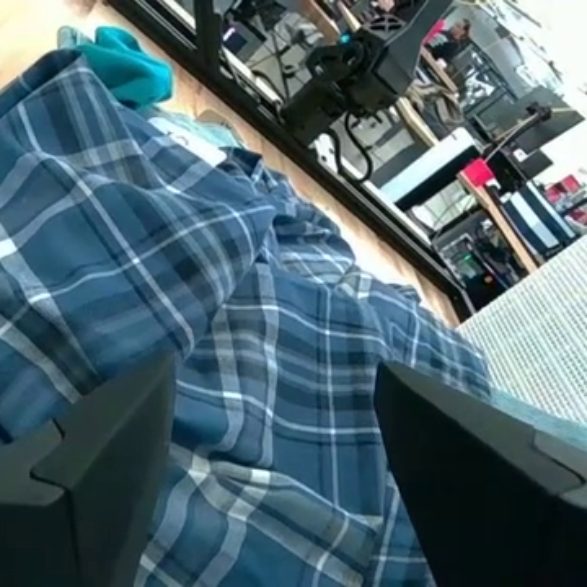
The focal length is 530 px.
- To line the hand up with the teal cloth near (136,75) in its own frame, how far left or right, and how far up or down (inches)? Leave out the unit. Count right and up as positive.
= [-2.0, 2.6]
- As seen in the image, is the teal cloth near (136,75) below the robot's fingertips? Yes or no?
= no
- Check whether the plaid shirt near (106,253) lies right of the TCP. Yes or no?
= no
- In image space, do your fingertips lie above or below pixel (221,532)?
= above
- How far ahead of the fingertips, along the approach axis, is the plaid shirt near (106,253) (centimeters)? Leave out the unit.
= 4.5
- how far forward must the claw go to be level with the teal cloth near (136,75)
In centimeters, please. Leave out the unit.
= 18.0
